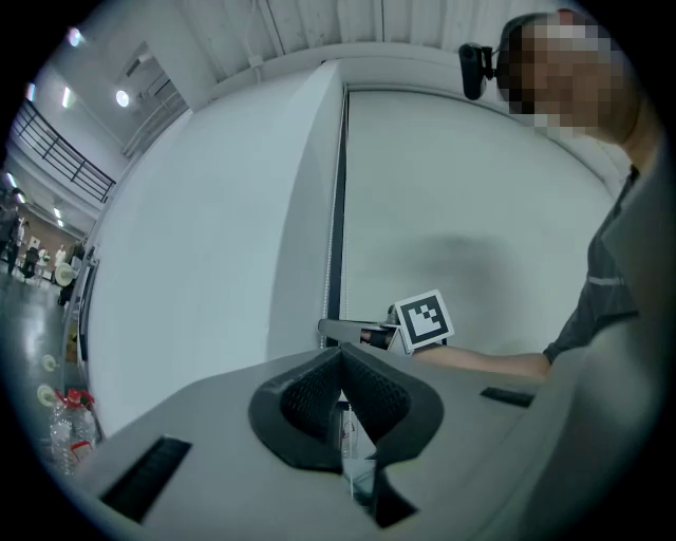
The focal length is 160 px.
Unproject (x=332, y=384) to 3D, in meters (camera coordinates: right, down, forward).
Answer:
(-0.004, 0.073, 0.087)

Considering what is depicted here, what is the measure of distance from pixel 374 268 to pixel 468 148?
2.026ft

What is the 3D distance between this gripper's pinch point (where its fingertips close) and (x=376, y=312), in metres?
0.217

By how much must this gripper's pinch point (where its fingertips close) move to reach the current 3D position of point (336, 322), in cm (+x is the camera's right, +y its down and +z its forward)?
(-1.1, 3.3, 13.7)

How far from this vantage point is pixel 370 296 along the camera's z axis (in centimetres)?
32.4

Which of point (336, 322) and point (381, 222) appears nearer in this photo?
point (336, 322)

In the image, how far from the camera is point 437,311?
186 mm

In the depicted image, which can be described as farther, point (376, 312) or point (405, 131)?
point (405, 131)

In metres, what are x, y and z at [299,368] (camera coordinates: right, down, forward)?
(-0.020, 0.050, 0.071)

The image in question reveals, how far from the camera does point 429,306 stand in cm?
19.0

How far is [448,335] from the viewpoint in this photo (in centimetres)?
17.3

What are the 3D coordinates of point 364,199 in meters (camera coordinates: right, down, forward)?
(0.069, -0.184, 0.394)

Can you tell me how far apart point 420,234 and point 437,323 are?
0.234 m

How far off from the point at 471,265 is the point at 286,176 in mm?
408

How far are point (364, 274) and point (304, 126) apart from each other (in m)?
0.313

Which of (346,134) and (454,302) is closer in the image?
(454,302)

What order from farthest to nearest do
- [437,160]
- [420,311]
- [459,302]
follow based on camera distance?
[437,160] → [459,302] → [420,311]

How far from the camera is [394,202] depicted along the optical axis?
37.9cm

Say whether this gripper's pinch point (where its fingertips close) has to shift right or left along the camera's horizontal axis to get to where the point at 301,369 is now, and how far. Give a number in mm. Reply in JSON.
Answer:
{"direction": "left", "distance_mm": 26}

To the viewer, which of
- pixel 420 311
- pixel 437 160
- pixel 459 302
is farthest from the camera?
pixel 437 160

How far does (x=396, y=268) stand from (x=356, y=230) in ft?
0.425

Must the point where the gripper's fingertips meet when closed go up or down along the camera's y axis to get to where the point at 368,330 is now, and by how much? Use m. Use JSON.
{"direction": "down", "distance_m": 0.035}

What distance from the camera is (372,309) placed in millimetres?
315

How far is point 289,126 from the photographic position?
0.231 metres

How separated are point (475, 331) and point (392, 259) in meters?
0.244

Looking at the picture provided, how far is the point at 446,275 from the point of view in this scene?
30.8 centimetres

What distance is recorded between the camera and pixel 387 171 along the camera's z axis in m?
0.413
